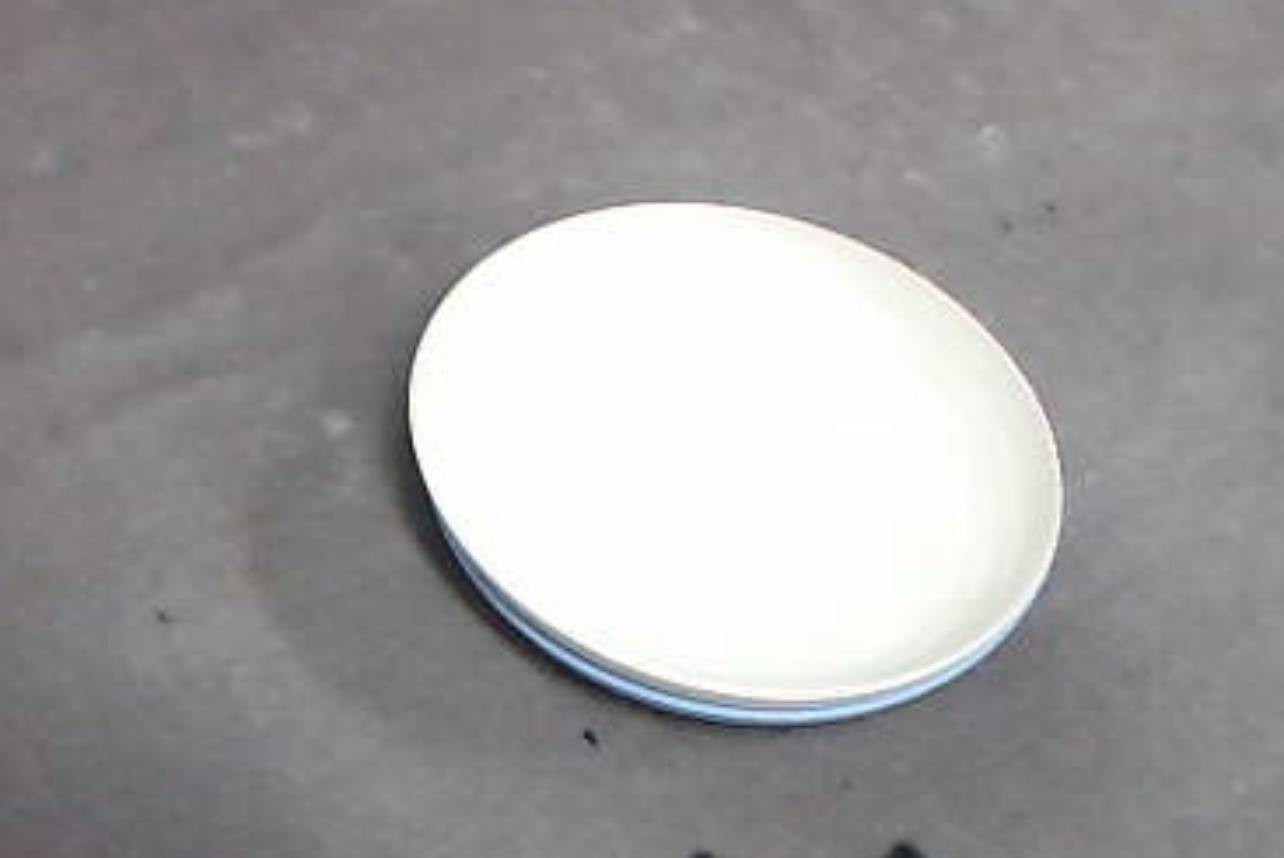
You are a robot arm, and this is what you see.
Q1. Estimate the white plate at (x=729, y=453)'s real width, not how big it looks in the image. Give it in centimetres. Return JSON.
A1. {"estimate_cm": 20.5}

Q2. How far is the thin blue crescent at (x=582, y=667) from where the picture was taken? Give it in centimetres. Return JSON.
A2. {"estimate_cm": 45.4}

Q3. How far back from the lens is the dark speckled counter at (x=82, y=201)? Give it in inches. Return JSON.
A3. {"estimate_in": 21.1}

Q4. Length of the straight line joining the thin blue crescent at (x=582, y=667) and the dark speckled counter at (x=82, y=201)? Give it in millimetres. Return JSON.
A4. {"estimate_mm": 247}

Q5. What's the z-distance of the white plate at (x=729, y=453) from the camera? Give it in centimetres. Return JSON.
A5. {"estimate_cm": 50.8}

